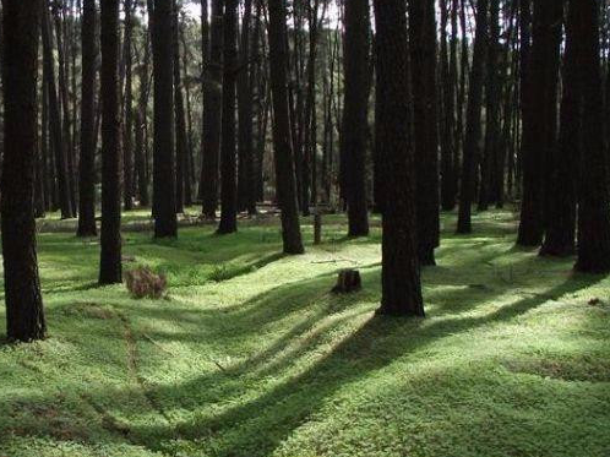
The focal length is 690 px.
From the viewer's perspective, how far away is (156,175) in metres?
17.0

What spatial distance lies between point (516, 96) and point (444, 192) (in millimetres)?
8670

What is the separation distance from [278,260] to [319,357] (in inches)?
261

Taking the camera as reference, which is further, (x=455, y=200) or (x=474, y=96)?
(x=455, y=200)

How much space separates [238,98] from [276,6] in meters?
14.9

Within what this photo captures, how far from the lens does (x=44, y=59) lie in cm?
2460

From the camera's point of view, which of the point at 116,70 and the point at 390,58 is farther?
the point at 116,70

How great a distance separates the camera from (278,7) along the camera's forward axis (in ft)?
43.6

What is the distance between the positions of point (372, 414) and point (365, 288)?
14.1 feet

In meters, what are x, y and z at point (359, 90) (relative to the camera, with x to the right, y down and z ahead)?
(1.31, -3.31, 16.67)

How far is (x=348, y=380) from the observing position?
5896 millimetres

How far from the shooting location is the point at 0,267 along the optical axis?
11670 mm

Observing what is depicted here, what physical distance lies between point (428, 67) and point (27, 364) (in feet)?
24.9

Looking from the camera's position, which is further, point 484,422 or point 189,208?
point 189,208

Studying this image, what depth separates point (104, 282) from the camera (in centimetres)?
1028

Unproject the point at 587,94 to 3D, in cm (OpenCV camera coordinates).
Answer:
(425, -201, 1044)

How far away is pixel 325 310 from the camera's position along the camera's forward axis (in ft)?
27.7

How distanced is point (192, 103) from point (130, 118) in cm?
3142

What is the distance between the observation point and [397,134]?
731 centimetres

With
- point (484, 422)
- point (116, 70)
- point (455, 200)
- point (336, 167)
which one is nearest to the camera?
point (484, 422)

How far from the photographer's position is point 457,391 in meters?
5.30

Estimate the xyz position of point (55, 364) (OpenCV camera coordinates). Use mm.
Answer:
(-2197, 1199, 6121)

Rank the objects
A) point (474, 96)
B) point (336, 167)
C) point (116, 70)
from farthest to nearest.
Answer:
point (336, 167)
point (474, 96)
point (116, 70)
